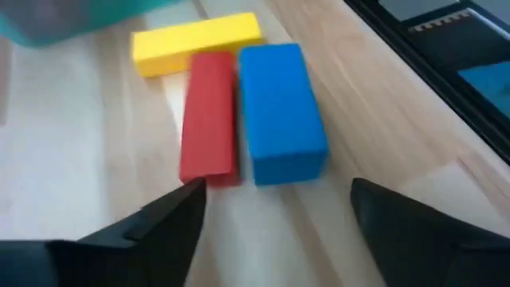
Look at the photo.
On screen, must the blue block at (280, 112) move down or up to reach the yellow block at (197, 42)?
Up
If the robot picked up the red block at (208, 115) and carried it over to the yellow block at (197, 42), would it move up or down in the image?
Up
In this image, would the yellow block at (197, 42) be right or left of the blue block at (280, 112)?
Left
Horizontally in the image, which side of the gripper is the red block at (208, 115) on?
Left
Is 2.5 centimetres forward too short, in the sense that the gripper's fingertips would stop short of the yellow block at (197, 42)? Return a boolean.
True
